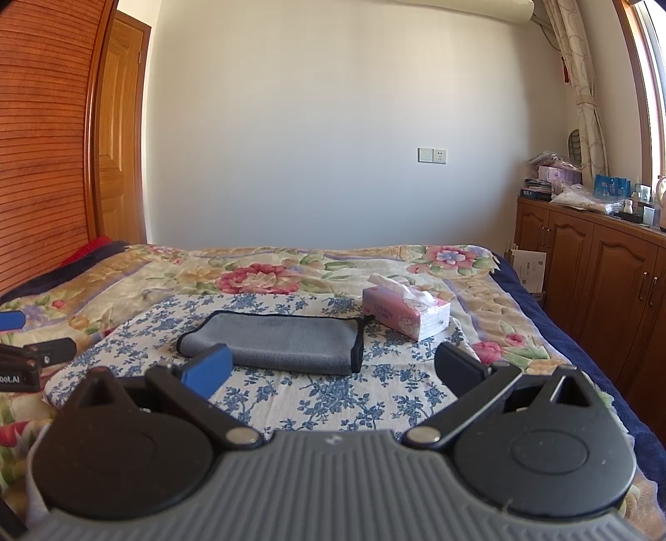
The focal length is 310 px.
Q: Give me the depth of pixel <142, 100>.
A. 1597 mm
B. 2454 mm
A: A
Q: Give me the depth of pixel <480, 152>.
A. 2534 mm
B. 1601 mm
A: B
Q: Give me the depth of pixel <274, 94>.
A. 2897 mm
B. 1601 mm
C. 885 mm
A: B
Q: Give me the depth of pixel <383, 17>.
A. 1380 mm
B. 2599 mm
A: A
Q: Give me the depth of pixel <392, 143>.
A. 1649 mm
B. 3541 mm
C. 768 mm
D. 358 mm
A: A
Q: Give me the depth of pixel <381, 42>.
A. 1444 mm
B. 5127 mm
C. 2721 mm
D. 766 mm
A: A
